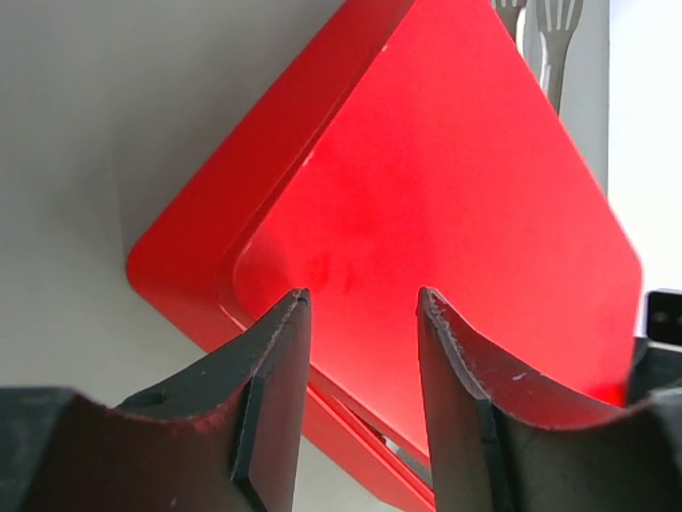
<question>At what distance from the camera does the spot at pixel (322, 385) appear (cm)?</question>
<answer>around 17.3 cm</answer>
<question>Determine whether the spot at pixel (481, 109) is positioned at a distance of less than 13 cm from the camera.</question>
<answer>nope</answer>
<question>If you measured from the camera, would the spot at pixel (67, 511) or the spot at pixel (157, 137) be closer?</question>
<answer>the spot at pixel (67, 511)</answer>
<question>In this picture, how far from the camera is the spot at pixel (412, 377) (cm)?</question>
<answer>around 19.4 cm</answer>
